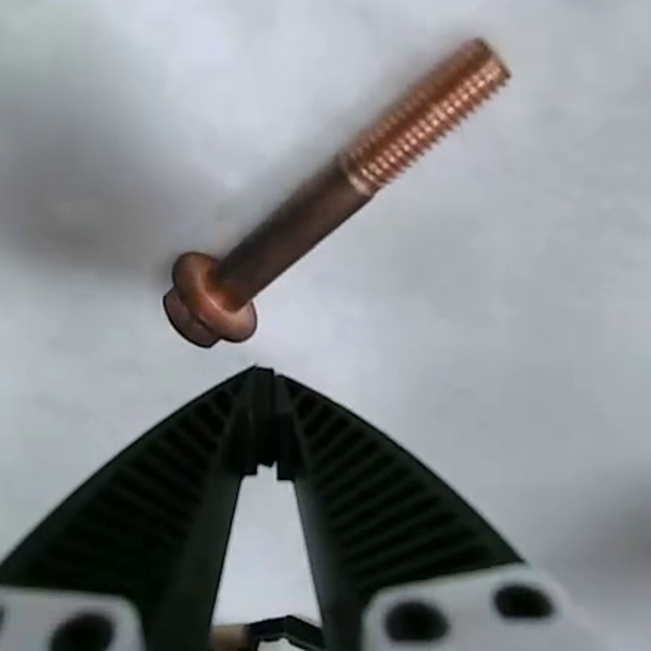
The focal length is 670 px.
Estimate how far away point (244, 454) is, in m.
0.120
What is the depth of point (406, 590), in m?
0.079
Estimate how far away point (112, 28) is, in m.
0.113
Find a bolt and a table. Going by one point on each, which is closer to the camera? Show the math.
Bolt: pixel (330, 196), depth ≈ 12.5 cm
Table: pixel (607, 428), depth ≈ 16.3 cm
Depths: 12.5 < 16.3
Closer: bolt
